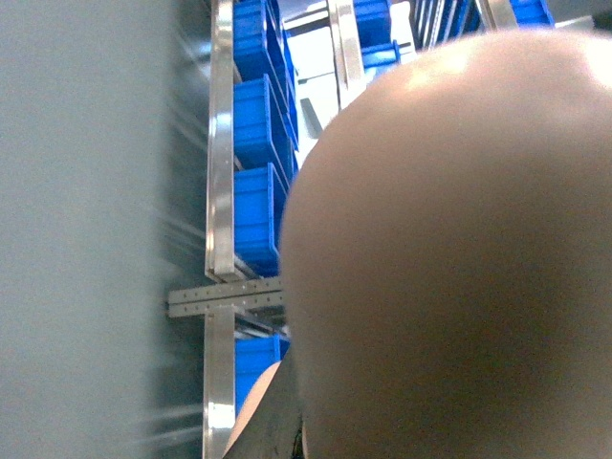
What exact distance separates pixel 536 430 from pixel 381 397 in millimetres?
20

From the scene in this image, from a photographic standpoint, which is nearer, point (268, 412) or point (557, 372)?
point (557, 372)

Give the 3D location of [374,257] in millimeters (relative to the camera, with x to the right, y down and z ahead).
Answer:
(8, 3, 50)

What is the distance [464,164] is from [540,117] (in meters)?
0.011

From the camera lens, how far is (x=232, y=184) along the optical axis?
4.655 ft

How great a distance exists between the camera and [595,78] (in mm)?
47

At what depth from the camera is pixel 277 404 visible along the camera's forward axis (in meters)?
0.078

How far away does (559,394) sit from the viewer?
0.153 feet

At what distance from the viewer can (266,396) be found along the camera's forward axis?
82 mm

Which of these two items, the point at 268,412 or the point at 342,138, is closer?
the point at 342,138

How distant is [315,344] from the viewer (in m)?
0.057

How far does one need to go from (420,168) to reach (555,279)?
21 millimetres

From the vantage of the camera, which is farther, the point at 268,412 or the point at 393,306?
the point at 268,412

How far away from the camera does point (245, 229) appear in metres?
1.365

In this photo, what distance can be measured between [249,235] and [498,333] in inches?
52.48

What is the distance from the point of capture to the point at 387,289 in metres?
0.049

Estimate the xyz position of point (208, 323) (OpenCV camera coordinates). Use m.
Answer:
(-0.340, 0.278, 1.234)

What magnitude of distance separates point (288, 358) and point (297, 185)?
0.152 ft

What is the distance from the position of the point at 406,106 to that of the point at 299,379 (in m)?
0.046

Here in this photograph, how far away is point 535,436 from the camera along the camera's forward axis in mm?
49

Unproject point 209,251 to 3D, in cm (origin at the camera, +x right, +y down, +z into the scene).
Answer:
(-34.8, 4.8, 127.5)
